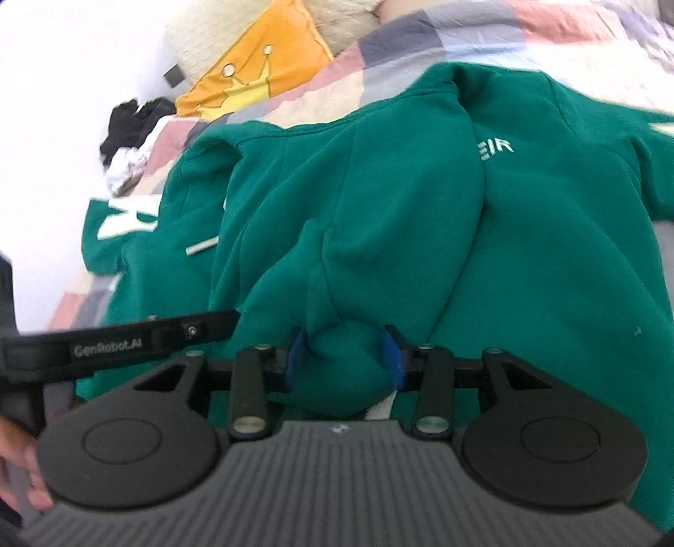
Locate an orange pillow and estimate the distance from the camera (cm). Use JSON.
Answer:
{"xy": [261, 72], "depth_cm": 77.6}

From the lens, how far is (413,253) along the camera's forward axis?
0.173m

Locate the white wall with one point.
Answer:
(63,84)

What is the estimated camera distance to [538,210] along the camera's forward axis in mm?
158

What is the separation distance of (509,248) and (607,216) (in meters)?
0.069

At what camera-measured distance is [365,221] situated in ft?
0.627

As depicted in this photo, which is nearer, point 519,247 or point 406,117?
point 519,247

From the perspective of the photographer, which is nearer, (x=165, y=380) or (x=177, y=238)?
(x=165, y=380)

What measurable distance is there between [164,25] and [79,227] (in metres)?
0.933

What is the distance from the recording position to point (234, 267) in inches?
8.70

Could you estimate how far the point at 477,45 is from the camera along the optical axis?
0.449m

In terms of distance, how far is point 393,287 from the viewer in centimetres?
16.5

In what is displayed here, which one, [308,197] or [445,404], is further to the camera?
[308,197]

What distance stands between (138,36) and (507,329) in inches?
67.32

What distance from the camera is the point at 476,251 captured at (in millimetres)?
176

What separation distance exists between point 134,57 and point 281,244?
1.614 m

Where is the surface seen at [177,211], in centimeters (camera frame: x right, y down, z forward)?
(-24.8, -7.3, 41.9)

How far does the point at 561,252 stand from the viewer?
13.7 cm

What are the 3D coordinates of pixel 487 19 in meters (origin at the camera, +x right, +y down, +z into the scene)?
(0.283, -0.474, 0.430)
